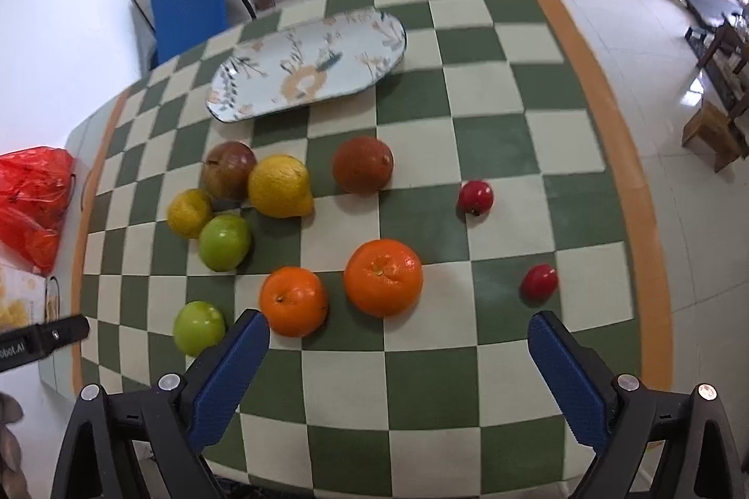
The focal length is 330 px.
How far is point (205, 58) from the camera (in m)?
0.45
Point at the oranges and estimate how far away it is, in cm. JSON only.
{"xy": [294, 300], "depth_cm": 25.2}
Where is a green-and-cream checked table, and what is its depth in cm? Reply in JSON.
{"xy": [505, 138], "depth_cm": 31.2}
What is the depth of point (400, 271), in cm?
24.6
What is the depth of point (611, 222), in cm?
26.7
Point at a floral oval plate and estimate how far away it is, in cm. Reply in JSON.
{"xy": [308, 66], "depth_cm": 37.8}
